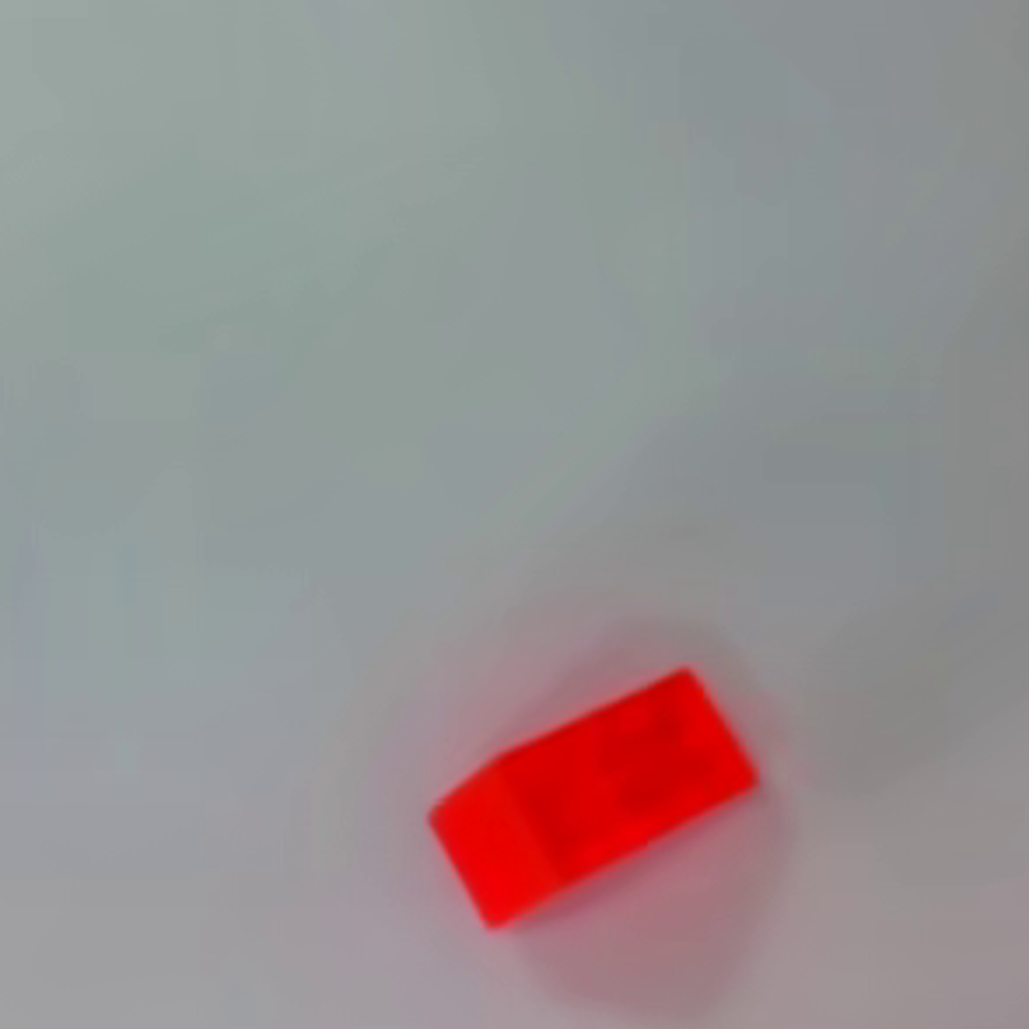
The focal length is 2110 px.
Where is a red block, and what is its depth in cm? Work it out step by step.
Position in the image: (586, 796)
Edges: (457, 864), (721, 720)
Size in pixels = √((721 - 457)² + (864 - 720)²) = 301 px
True size ≈ 3.5 cm
Distance from the camera = focal length · true size / size in pixels = 2110 · 3.5 / 301 = 24.5 cm
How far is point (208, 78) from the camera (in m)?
0.29
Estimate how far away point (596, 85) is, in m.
0.28
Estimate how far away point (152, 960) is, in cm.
25.7
